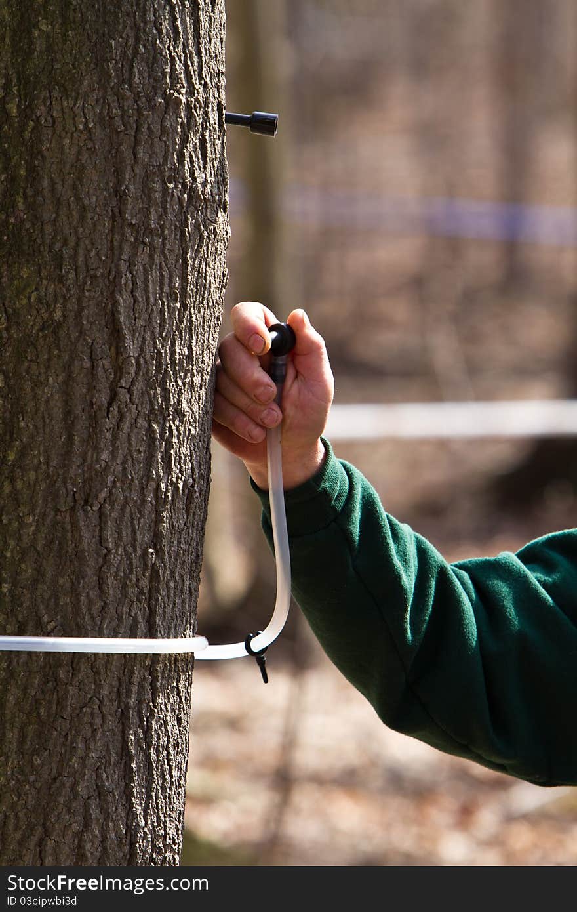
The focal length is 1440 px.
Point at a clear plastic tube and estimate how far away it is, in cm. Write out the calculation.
Location: (279, 560)
Edge pixels: (255, 651), (279, 427)
Span in the image = sqrt((279 - 255)**2 + (651 - 427)**2) = 225 px
Actual span ~ 16.5 cm
Depth = focal length * actual span / span in the image = 1440 * 16.5 / 225 = 105.6 cm
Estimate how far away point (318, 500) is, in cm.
108.8
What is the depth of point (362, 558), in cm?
110.5
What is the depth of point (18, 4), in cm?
93.8
